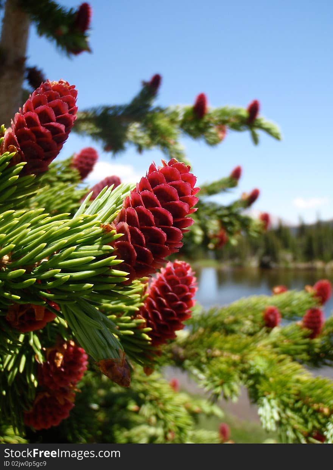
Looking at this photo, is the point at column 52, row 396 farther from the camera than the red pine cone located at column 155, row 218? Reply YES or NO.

YES

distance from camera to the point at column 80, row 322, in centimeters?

13.8 cm

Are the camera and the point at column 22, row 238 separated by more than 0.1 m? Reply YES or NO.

YES

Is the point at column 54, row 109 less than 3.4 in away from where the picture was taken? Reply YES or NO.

NO

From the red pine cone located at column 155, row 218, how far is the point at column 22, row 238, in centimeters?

3.9 cm

